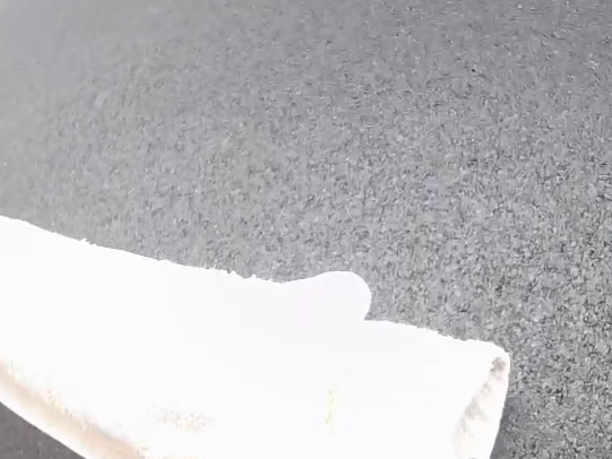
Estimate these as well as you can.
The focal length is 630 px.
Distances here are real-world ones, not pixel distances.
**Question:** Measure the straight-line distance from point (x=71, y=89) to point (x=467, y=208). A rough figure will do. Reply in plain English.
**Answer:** The actual distance between point (x=71, y=89) and point (x=467, y=208) is close to 332 millimeters.

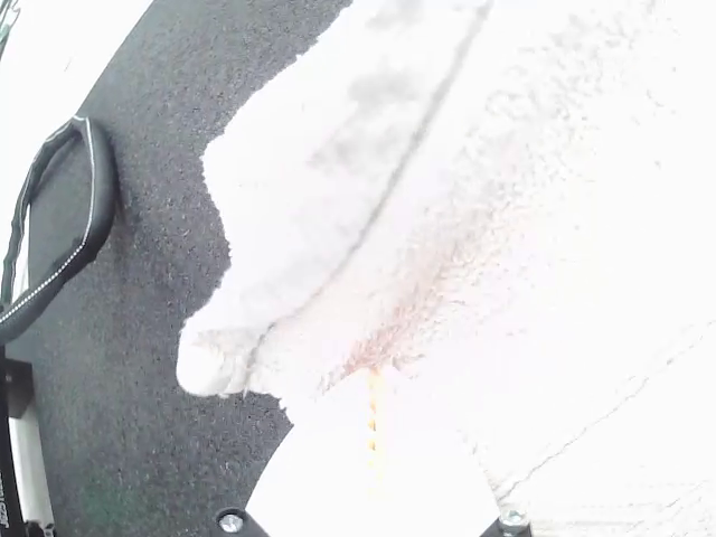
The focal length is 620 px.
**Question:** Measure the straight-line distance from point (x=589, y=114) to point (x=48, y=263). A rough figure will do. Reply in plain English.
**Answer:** The actual distance between point (x=589, y=114) and point (x=48, y=263) is close to 344 millimeters.

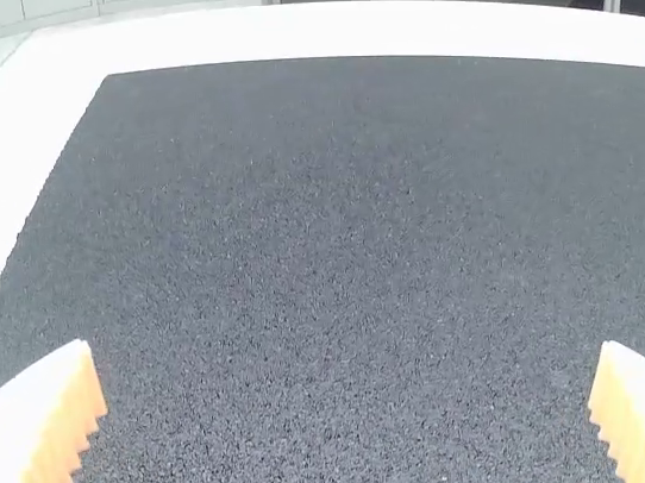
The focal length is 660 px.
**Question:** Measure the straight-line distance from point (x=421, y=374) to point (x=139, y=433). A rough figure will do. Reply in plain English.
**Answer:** The actual distance between point (x=421, y=374) and point (x=139, y=433) is close to 173 millimeters.

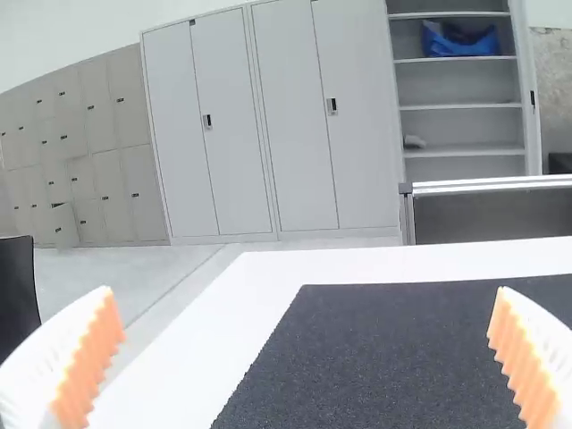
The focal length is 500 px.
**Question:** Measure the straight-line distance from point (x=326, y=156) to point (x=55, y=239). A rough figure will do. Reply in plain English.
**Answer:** The actual distance between point (x=326, y=156) and point (x=55, y=239) is close to 3226 millimeters.

